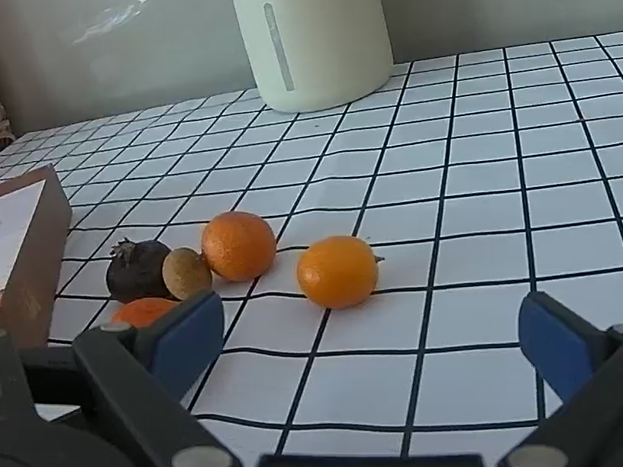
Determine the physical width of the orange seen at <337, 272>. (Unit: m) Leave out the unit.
0.036
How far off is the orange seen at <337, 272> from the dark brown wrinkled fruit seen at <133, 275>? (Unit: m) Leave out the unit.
0.120
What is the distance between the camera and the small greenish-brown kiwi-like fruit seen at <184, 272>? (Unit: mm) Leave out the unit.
276
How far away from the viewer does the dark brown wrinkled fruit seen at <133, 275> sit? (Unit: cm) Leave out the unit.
28.2
